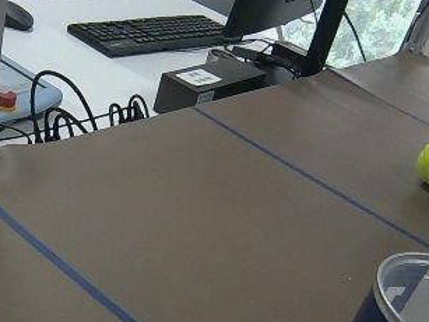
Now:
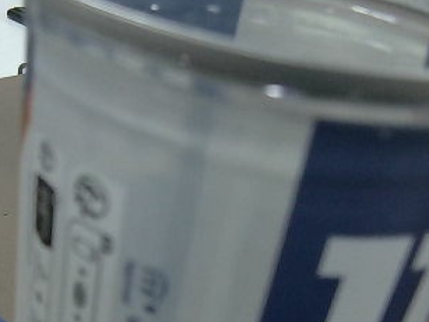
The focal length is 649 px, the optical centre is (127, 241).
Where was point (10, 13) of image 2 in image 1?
[71, 28]
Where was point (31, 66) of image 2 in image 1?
moved
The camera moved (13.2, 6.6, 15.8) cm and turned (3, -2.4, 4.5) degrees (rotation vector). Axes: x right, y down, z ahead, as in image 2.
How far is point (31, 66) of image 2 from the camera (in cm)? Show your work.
Same point in image 1: it moved, so can't triangulate
Estimated depth: about 9.0 cm
